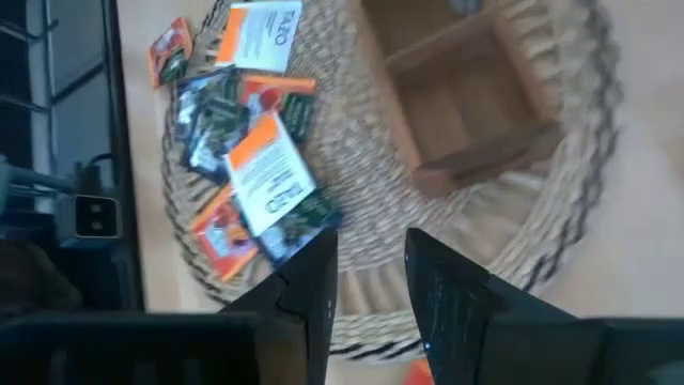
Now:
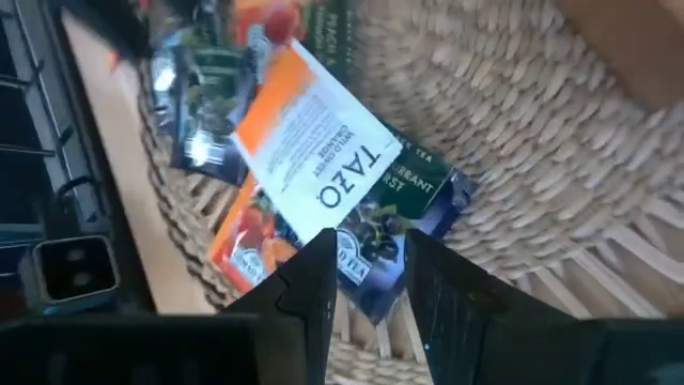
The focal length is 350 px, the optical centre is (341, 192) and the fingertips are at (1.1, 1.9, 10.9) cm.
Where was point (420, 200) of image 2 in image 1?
[319, 218]
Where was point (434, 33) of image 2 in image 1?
[349, 130]
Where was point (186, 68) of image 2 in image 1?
[205, 105]
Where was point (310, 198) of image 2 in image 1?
[262, 205]
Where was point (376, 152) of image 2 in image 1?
[302, 187]
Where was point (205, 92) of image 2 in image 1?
[214, 124]
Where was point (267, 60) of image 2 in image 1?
[257, 117]
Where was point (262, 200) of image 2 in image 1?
[234, 199]
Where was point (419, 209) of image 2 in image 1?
[317, 223]
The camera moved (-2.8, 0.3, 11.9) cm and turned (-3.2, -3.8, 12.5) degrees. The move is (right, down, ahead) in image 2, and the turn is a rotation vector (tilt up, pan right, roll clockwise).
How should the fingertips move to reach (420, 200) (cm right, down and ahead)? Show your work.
In image 1: (319, 218)
Lens distortion: small
Corrected for the turn = (319, 218) rotated by (3.2, 3.8, -12.5) degrees = (346, 200)
Shift in x = 346 - 420 = -74 px
Pixels from centre = 346 - 341 = 5 px
Depth = (focal length * move right - pixels from centre * move ahead) / shift = (350 * (-2.8) - 5 * 11.9) / (-74) = (-980 - 59.5) / (-74) = -1039.5 / (-74) = 14.0 cm
Right of the camera = (x - centre x) * depth / focal length = (420 - 341) * 14.0 / 350 = 3.2 cm
Down from the camera = (y - centre y) * depth / focal length = (200 - 192) * 14.0 / 350 = 0.3 cm
Offset = (right, down, depth) - fingertips = (3.2, 0.3, 14.0) - (1.1, 1.9, 10.9) = (2.1, -1.6, 3.1) cm
If I closed now, would that point be between the fingertips? no
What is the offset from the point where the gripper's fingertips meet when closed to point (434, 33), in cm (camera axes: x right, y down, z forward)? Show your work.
In image 1: (349, 130)
Lens distortion: small
Corrected for the turn = (349, 130) rotated by (3.2, 3.8, -12.5) degrees = (356, 107)
Shift in x = 356 - 434 = -78 px
Pixels from centre = 356 - 341 = 15 px
Depth = (focal length * move right - pixels from centre * move ahead) / shift = (350 * (-2.8) - 15 * 11.9) / (-78) = (-980 - 178.5) / (-78) = -1158.5 / (-78) = 14.9 cm
Right of the camera = (x - centre x) * depth / focal length = (434 - 341) * 14.9 / 350 = 4.0 cm
Down from the camera = (y - centre y) * depth / focal length = (33 - 192) * 14.9 / 350 = -6.8 cm
Offset = (right, down, depth) - fingertips = (4.0, -6.8, 14.9) - (1.1, 1.9, 10.9) = (2.9, -8.7, 4.0) cm
If I closed now, would that point be between the fingertips? no
